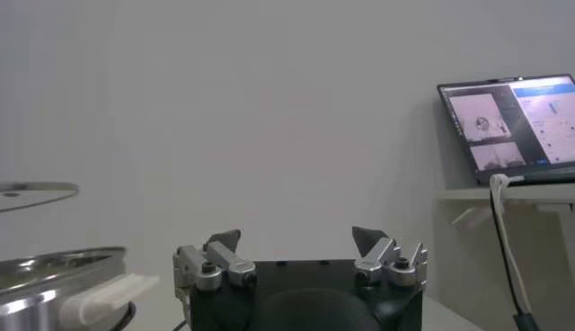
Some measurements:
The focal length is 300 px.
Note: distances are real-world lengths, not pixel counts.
Measure how far the spot at column 348, row 132 and the spot at column 22, row 93 are from each other.
27.1 inches.
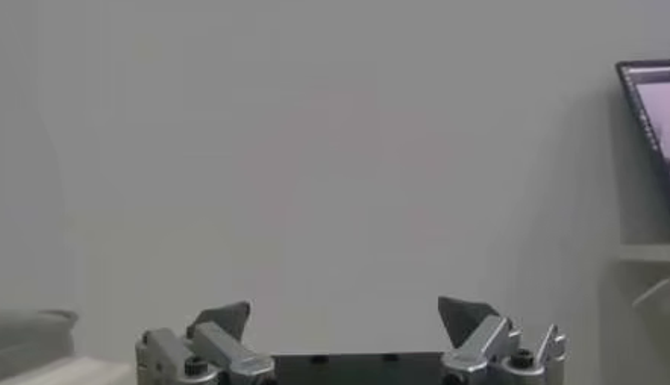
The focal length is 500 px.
Measure how far the spot at column 340, row 5 and the spot at column 256, row 246 are from each other.
13.0 inches.
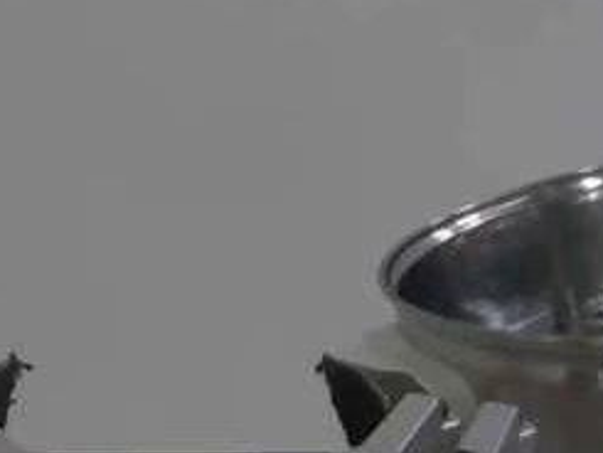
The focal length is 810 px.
Measure how far the spot at column 591, row 427 and the spot at column 306, row 439 are from each other.
16.9 inches.
